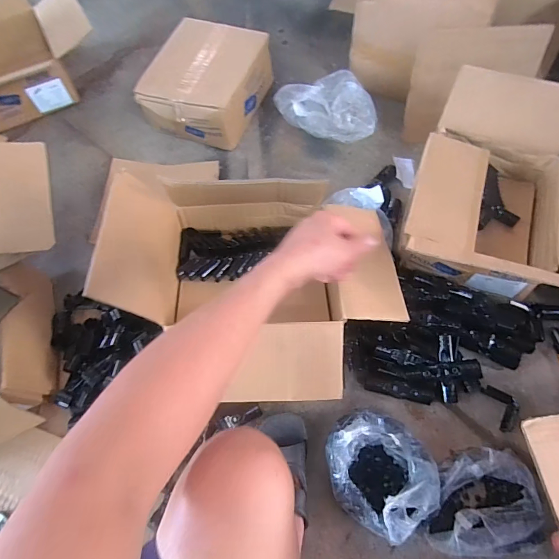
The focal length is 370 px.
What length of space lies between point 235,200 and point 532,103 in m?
0.67

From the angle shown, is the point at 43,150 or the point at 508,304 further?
the point at 43,150

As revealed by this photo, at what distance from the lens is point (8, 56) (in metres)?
1.34

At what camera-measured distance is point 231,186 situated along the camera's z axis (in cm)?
68.9

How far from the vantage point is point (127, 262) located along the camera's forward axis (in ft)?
2.03

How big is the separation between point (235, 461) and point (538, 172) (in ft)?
3.13

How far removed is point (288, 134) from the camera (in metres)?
1.07

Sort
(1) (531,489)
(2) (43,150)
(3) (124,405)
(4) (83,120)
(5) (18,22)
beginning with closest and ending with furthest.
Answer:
(3) (124,405)
(1) (531,489)
(2) (43,150)
(4) (83,120)
(5) (18,22)

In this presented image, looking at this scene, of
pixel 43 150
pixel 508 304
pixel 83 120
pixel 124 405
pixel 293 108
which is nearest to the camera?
pixel 124 405

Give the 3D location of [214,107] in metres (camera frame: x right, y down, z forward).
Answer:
(-0.171, -0.452, 0.967)

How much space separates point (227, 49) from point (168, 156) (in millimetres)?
349

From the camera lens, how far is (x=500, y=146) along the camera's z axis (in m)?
0.87

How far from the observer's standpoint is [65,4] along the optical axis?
113.9 cm

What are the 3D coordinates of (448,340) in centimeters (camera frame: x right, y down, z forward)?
(33.6, 12.2, 73.2)

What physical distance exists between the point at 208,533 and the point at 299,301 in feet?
1.67

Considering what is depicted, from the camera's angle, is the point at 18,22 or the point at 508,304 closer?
the point at 508,304

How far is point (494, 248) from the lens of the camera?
78.1 cm

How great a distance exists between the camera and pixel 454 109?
860 mm

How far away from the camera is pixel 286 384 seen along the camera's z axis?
0.64 meters

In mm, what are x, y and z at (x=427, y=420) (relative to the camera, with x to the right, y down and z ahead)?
(290, 276, 723)

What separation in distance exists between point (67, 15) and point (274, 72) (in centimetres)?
65.5

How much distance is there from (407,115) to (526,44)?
0.29 metres

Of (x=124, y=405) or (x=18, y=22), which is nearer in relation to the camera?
(x=124, y=405)
